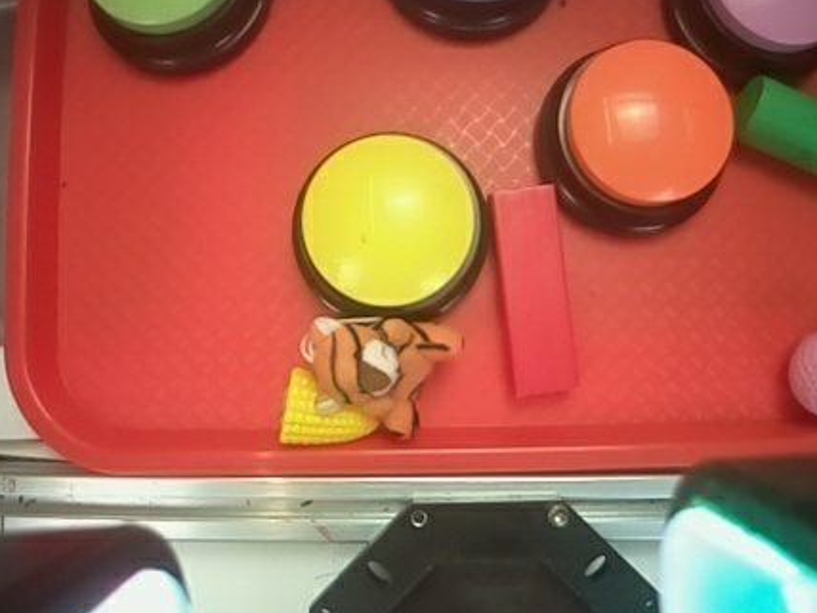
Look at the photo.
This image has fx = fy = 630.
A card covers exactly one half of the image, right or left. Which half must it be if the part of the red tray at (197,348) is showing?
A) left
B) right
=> B)
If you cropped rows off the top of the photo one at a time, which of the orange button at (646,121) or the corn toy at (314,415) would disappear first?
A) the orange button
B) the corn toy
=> A)
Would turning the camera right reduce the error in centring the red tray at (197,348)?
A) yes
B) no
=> B)
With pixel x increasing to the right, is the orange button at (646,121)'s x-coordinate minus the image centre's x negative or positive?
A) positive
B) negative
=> A)
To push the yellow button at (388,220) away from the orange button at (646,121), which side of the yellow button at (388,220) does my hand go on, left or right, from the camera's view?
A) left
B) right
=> B)
